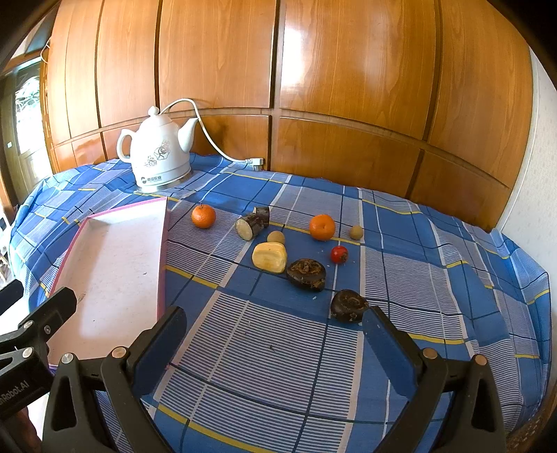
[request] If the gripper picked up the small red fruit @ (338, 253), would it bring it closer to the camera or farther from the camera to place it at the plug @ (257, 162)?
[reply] Farther.
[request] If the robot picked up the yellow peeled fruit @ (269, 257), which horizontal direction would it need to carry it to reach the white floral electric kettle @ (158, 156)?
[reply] Left.
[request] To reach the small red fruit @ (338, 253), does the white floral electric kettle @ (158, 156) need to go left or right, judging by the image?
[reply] Right.
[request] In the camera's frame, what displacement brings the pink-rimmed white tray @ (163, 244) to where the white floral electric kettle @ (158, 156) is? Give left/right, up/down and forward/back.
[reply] 99 mm to the left, 191 mm up, 121 mm forward.
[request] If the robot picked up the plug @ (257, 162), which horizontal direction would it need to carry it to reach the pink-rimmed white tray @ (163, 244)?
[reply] Left.
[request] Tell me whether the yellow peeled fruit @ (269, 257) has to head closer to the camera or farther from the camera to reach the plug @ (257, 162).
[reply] Farther.
